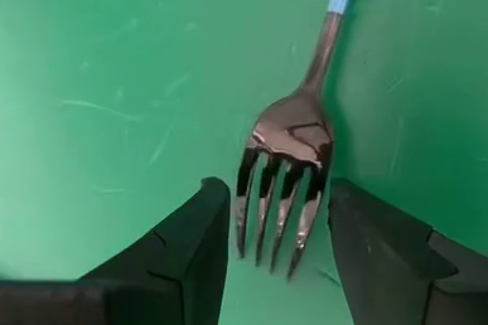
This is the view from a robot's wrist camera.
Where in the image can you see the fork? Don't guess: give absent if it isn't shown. (290, 179)
